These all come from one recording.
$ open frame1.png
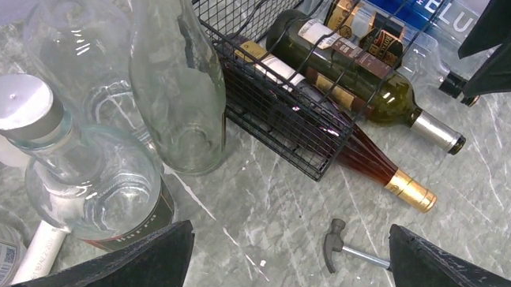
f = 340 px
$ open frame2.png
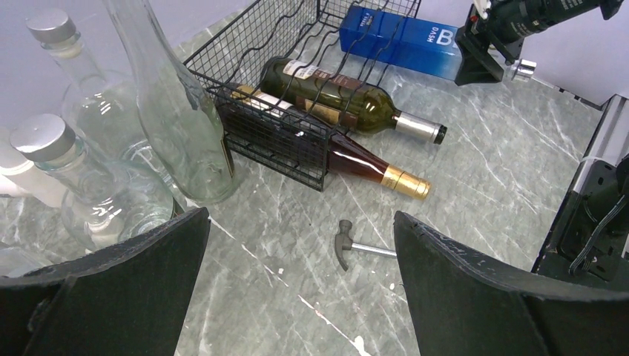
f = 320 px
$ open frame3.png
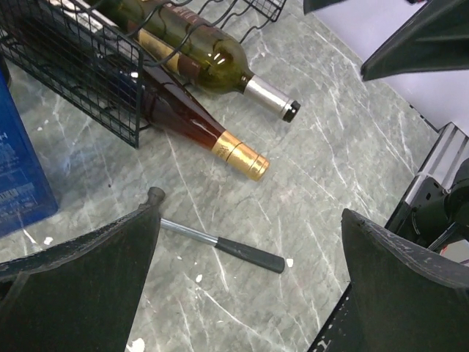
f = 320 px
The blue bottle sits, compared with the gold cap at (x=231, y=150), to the left in the photo.
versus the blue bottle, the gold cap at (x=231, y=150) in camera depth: farther
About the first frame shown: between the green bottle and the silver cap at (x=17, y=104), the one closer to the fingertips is the silver cap.
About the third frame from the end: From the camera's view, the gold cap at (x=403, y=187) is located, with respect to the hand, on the right.
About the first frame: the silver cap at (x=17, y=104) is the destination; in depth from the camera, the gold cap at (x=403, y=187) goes closer
